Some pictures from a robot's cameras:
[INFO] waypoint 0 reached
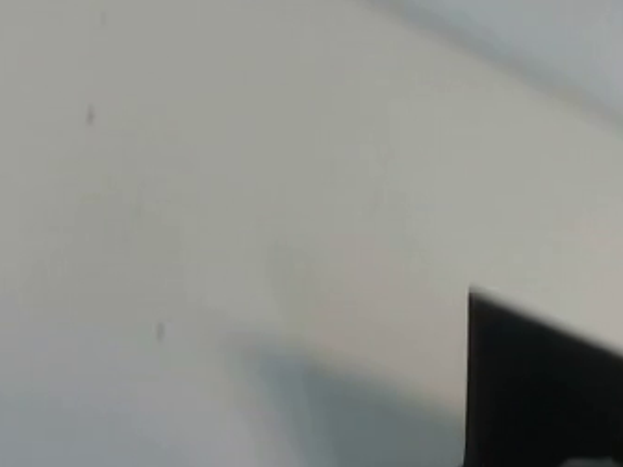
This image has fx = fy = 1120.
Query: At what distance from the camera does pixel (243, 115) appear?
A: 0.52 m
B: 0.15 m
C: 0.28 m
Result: A
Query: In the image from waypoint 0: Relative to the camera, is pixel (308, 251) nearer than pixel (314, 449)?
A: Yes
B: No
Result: B
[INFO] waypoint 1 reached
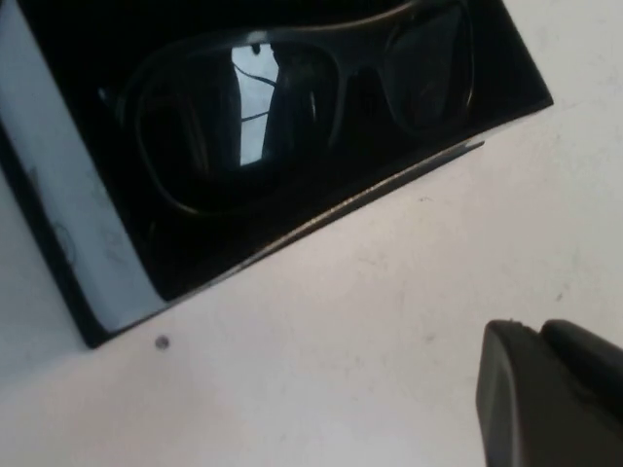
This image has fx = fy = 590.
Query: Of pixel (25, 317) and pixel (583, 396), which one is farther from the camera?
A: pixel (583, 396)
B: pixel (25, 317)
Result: B
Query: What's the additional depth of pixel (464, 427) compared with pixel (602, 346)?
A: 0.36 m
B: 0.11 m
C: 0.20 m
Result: B
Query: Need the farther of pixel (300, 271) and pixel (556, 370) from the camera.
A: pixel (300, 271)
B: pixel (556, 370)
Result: A
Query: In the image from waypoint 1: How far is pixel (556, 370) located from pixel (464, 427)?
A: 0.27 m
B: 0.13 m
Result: B
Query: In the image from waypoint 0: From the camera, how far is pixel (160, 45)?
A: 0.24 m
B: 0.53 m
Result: B
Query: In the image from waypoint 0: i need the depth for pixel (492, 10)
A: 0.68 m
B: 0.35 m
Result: A
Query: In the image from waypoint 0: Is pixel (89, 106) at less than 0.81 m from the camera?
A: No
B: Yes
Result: B
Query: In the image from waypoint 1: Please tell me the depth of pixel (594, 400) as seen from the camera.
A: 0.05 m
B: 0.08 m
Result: B
